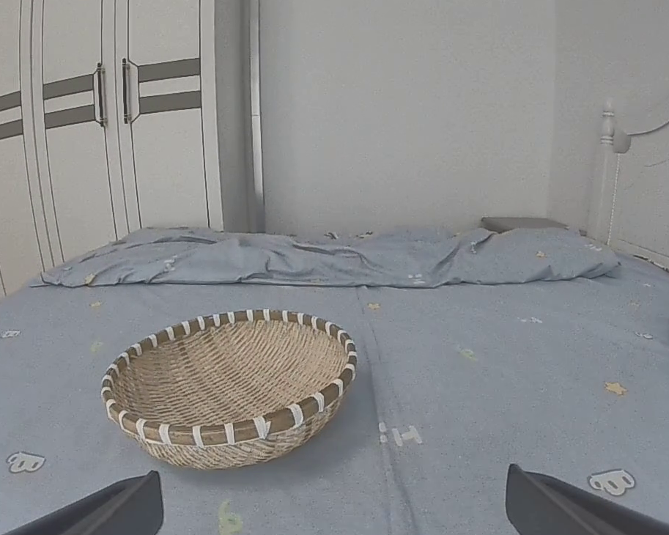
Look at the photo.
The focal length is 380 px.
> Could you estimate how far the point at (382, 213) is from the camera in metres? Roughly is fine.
1.9 m
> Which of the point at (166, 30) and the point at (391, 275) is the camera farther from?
the point at (166, 30)
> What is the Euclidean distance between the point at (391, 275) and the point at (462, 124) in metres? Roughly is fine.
1.3 m
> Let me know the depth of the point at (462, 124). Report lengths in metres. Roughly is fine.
1.8 m
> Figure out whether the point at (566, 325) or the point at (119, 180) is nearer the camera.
the point at (566, 325)
